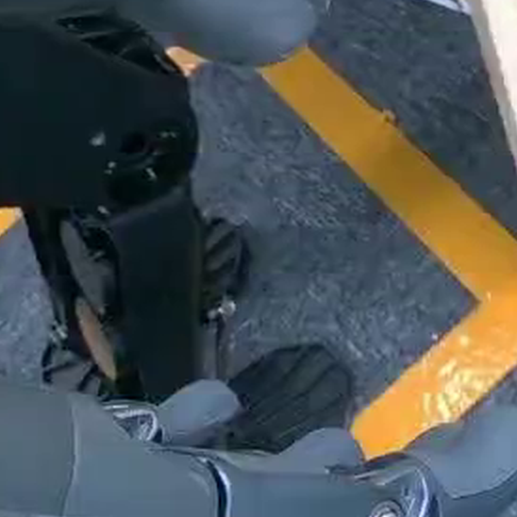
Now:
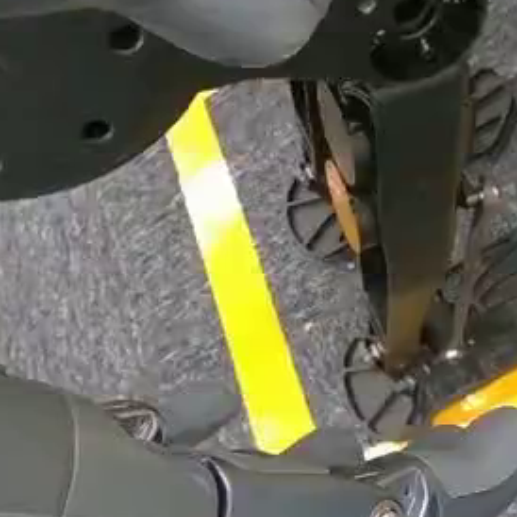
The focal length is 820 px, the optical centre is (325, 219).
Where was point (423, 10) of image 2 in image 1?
[146, 145]
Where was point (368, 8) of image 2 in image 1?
[98, 141]
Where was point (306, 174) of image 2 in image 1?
[58, 334]
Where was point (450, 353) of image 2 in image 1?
hidden
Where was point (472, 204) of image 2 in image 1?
[214, 319]
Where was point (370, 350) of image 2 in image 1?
hidden
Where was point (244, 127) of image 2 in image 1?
out of view
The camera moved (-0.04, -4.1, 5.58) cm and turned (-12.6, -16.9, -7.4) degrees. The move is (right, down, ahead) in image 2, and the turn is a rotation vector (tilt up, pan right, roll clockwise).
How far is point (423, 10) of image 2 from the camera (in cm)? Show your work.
In image 1: (146, 145)
Lens distortion: small
Without the rotation = (146, 145) rotated by (12.6, 16.9, 7.4) degrees = (412, -49)
Parallax in y = -49 − 10 = -59 px
Pixels from centre = -49 − 219 = -268 px
Depth = (focal length × move down − pixels from centre × move ahead) / parallax = (820 × (-4.1) − (-268) × 5.58) / (-59) = (-3362 − (-1495.44)) / (-59) = -1866.56 / (-59) = 31.6 cm
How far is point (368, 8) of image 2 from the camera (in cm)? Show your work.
In image 1: (98, 141)
Lens distortion: small
Without the rotation = (98, 141) rotated by (12.6, 16.9, 7.4) degrees = (365, -56)
Parallax in y = -56 − 8 = -64 px
Pixels from centre = -56 − 219 = -275 px
Depth = (focal length × move down − pixels from centre × move ahead) / parallax = (820 × (-4.1) − (-275) × 5.58) / (-64) = (-3362 − (-1534.5)) / (-64) = -1827.5 / (-64) = 28.6 cm
